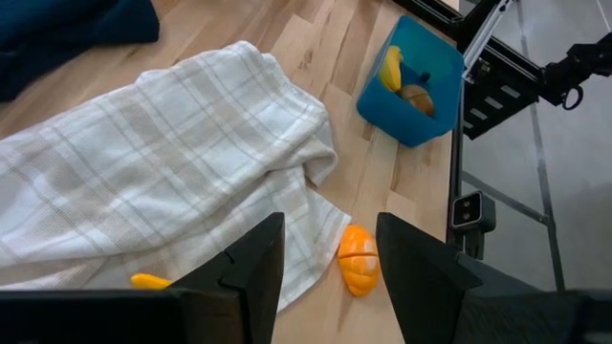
### Which side edge of the image, left or right, would the checked cloth at (x=143, y=178) reach first if pushed sideways along the shortest route out?
left

### With pixel columns counted from the left edge, is the centre column minus the dark navy cloth at (x=52, y=29)'s column positive or negative?
positive

